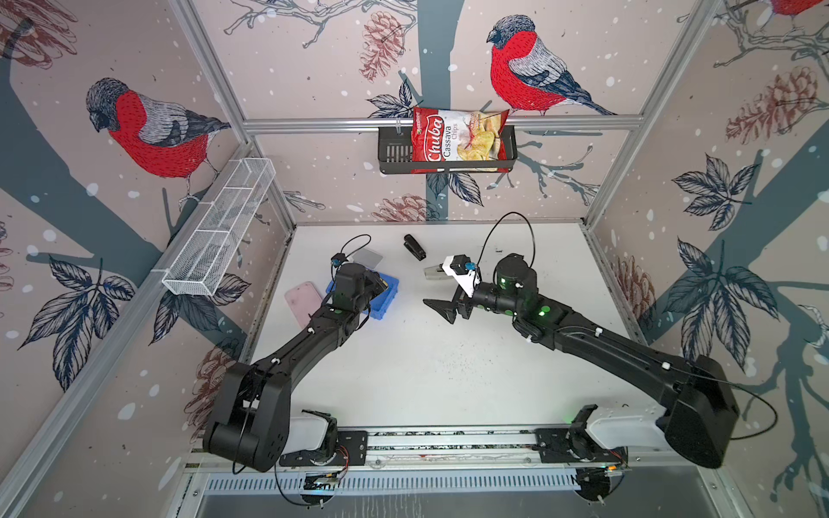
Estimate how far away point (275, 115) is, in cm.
93.6
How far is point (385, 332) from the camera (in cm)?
99.1
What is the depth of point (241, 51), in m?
0.808
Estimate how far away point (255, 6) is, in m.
0.742
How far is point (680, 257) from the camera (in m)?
0.825
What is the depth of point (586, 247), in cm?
116.7
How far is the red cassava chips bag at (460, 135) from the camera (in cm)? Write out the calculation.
Edge pixels: (459, 160), (460, 110)
Real span ≈ 13.4 cm
Apparent span = sqrt((460 - 459)^2 + (160 - 110)^2) = 50 px
Focal length ≈ 310 px
Distance from the camera = focal length * real span / apparent span = 310 * 13.4 / 50 = 83.1 cm
